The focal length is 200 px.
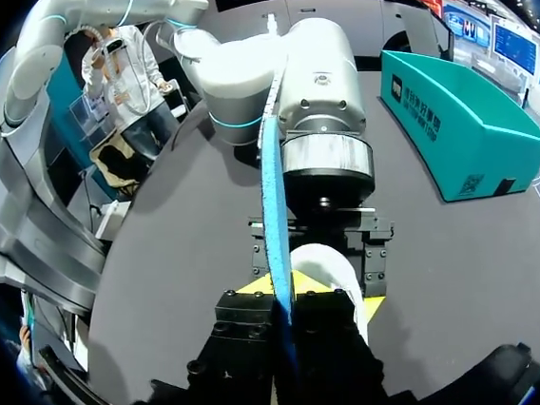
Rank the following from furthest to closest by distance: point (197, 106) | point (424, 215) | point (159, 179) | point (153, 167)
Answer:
point (197, 106), point (153, 167), point (159, 179), point (424, 215)

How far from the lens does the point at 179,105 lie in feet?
6.635

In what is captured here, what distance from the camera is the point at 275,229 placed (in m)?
0.091

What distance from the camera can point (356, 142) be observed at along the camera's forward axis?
109mm

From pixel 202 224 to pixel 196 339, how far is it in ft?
0.572

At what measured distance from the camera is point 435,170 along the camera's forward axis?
0.785 feet

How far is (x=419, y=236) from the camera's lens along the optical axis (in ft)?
0.682

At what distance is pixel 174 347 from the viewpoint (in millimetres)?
191

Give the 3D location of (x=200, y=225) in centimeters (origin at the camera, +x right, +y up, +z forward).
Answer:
(-11.1, -3.7, 30.5)

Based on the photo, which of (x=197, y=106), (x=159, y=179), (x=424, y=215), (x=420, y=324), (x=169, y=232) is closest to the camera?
(x=420, y=324)

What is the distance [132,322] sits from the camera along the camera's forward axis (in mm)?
218

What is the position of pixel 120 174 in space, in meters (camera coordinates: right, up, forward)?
(-1.387, 0.248, 1.474)

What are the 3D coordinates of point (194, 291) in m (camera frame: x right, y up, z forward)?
(-0.103, -0.118, 0.239)

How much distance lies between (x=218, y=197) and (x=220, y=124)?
0.399 feet

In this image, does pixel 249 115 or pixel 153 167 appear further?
pixel 153 167

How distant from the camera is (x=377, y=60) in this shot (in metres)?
1.729

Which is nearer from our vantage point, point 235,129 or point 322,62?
point 322,62

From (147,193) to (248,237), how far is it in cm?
28.5

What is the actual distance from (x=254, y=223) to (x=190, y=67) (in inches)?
13.24

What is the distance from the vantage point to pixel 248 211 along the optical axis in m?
0.301

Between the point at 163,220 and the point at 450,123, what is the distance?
1.595ft

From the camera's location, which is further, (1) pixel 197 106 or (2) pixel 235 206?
(1) pixel 197 106

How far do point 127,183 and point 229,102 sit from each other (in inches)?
64.28
